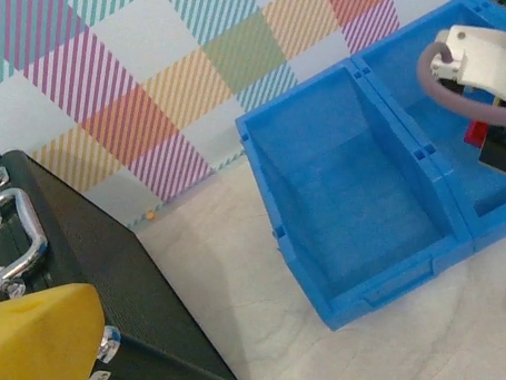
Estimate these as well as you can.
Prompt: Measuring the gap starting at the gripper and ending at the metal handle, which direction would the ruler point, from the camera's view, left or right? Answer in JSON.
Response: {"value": "left"}

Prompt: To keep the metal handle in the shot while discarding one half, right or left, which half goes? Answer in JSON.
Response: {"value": "right"}

